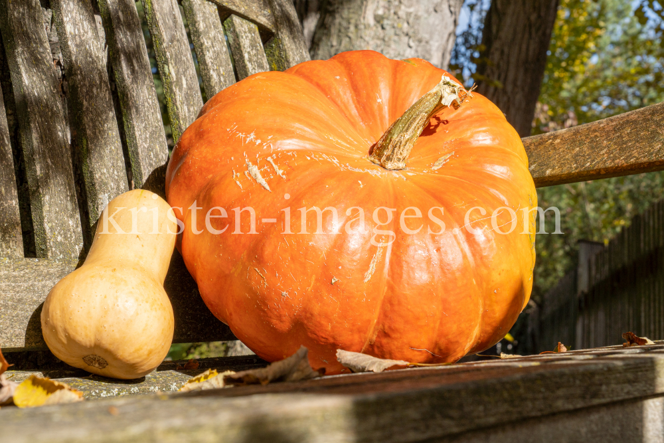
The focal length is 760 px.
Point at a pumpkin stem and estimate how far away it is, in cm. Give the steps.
Location: (414, 125)
Edge pixels: (376, 163), (454, 82)
Size in pixels = sqrt((454 - 376)^2 + (163 - 82)^2) = 112 px
Physical size: about 15.0 cm
Distance from the camera = focal length * physical size / size in pixels = 760 * 15.0 / 112 = 101.8 cm
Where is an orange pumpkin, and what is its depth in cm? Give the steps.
Location: (339, 173)
Edge pixels: (169, 171), (533, 256)
Size in pixels = sqrt((533 - 169)^2 + (256 - 171)^2) = 374 px
Physical size: about 46.8 cm
Distance from the camera = focal length * physical size / size in pixels = 760 * 46.8 / 374 = 95.1 cm
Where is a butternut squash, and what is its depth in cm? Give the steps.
Location: (117, 293)
Edge pixels: (91, 371), (150, 192)
Size in pixels = sqrt((150 - 91)^2 + (371 - 192)^2) = 188 px
Physical size: about 21.3 cm
Distance from the camera = focal length * physical size / size in pixels = 760 * 21.3 / 188 = 86.1 cm
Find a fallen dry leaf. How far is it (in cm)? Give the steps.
Location: (278, 371)
Edge pixels: (224, 380), (322, 368)
Size in pixels = sqrt((322 - 224)^2 + (380 - 368)^2) = 99 px
Physical size: about 9.5 cm
Distance from the camera = focal length * physical size / size in pixels = 760 * 9.5 / 99 = 72.9 cm
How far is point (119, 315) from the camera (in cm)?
83.3
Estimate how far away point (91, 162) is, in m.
1.027
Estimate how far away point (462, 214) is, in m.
0.950
